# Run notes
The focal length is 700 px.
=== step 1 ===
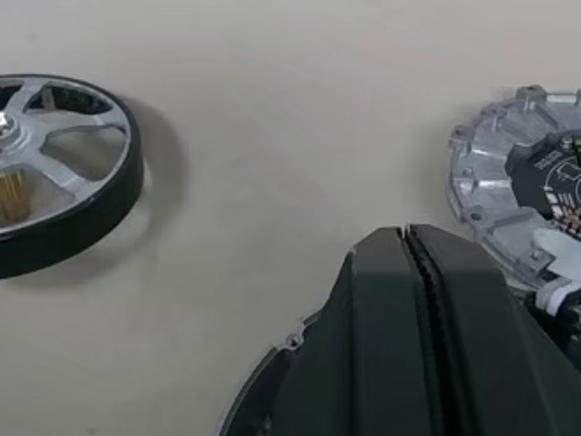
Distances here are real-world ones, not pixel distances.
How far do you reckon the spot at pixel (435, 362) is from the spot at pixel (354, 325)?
about 9 millimetres

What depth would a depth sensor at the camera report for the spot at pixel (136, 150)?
about 210 millimetres

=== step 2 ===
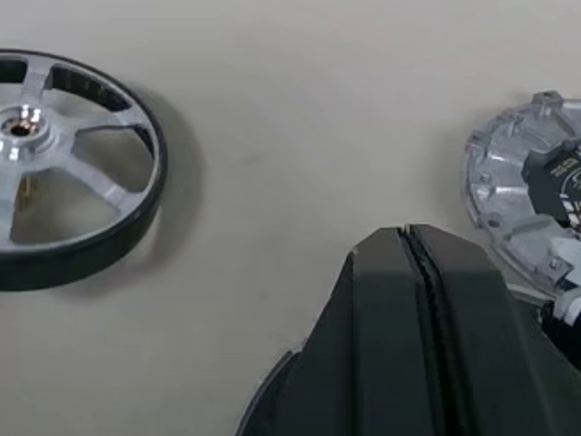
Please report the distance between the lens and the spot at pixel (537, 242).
about 158 millimetres

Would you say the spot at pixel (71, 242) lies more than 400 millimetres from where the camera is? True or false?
false

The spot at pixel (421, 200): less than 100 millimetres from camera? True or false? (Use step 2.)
false

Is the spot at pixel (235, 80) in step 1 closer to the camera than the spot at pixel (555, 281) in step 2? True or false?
false

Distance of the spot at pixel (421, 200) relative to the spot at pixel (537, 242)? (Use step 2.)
about 43 millimetres

